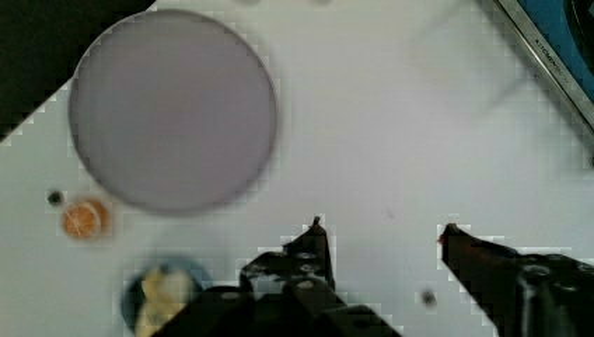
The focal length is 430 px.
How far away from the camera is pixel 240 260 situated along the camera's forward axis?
1.754 ft

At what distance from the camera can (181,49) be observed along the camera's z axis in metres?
0.530

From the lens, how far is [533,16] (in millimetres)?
534

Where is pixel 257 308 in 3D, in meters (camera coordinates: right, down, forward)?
(-0.012, 0.036, 0.108)

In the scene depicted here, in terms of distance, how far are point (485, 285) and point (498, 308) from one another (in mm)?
10

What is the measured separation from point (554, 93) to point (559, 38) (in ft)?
0.218

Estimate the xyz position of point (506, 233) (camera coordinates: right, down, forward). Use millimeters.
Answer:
(249, 86, 532)

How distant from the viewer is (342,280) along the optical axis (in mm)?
532

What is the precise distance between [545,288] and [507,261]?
18mm

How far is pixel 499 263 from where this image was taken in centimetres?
13.7

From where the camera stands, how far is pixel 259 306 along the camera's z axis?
0.109m

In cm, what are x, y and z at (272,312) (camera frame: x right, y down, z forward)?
(-0.8, 3.6, 10.6)

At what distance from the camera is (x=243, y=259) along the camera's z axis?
21.05 inches

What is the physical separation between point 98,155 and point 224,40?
8.30 inches

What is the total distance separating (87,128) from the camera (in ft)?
1.745

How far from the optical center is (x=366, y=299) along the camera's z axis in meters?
0.530
